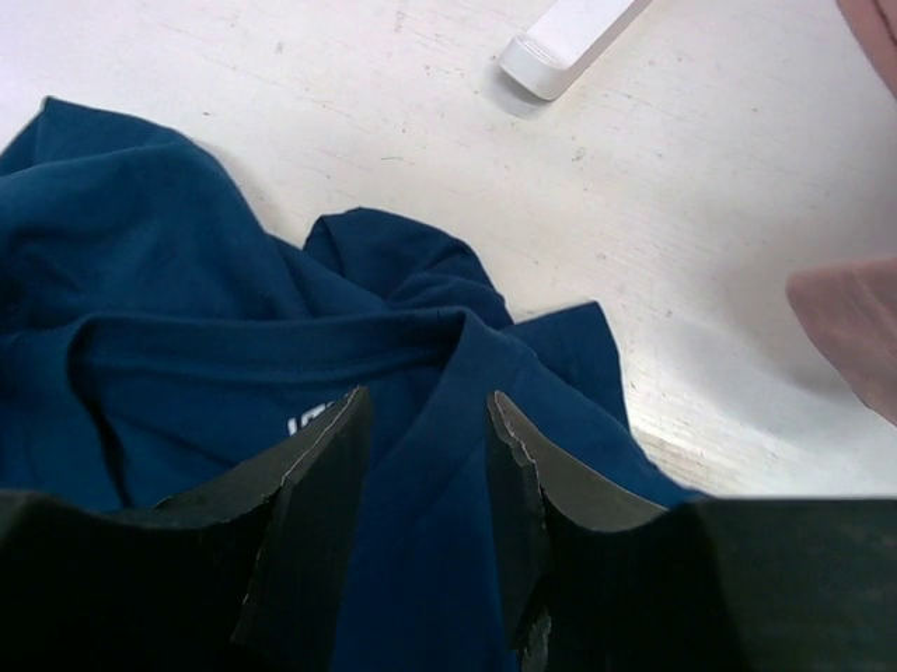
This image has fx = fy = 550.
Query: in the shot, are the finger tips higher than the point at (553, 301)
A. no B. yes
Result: A. no
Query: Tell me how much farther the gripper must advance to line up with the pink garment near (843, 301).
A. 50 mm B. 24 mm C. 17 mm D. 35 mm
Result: D. 35 mm
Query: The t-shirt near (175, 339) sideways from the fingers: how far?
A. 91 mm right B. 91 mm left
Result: B. 91 mm left
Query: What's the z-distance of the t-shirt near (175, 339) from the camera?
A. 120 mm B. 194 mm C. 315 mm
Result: B. 194 mm
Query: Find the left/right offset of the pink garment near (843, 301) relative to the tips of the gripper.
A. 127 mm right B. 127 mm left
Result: A. 127 mm right
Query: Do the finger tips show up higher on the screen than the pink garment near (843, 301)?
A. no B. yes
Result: A. no
